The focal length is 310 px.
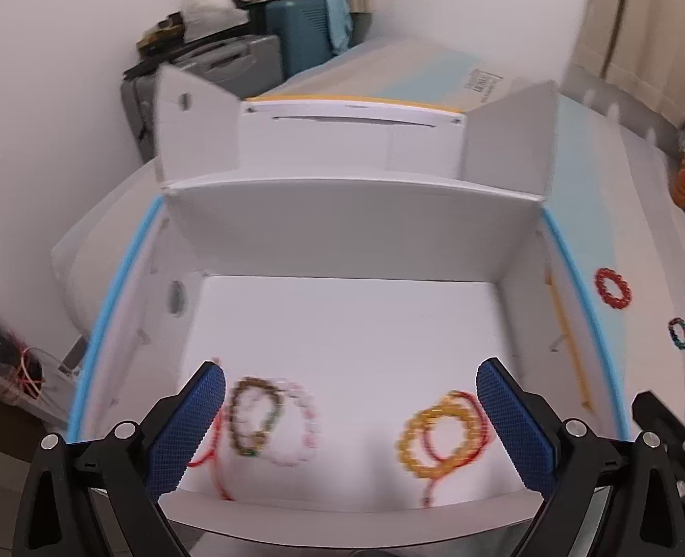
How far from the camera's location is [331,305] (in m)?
0.303

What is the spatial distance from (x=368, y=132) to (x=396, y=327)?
291 mm

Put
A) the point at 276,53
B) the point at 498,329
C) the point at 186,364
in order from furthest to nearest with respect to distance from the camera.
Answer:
the point at 276,53
the point at 498,329
the point at 186,364

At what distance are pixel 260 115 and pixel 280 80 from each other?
1.915 ft

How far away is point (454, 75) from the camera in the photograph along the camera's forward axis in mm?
798

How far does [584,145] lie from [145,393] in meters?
1.022

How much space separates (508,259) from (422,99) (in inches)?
22.83

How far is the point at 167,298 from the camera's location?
245 millimetres

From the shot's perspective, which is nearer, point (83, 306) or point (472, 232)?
point (472, 232)

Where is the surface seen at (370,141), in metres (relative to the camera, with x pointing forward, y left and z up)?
(0.427, -0.040, 0.200)

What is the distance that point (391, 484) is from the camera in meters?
0.205

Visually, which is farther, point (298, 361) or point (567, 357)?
point (298, 361)

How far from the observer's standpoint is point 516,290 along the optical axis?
28.1 centimetres

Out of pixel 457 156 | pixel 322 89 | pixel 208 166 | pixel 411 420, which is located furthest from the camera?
pixel 322 89

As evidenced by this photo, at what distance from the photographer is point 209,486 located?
0.654 feet

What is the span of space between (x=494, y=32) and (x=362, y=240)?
1.157m

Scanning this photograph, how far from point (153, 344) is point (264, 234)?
0.449 feet

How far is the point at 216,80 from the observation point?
64.1 cm

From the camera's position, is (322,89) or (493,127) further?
(322,89)

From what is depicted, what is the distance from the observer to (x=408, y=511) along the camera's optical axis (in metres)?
0.186

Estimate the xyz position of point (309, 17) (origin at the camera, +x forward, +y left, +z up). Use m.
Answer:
(0.752, 0.113, 0.844)

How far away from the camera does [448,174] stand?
17.38 inches

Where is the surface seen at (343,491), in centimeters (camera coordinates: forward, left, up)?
(20.3, 0.0, -16.5)
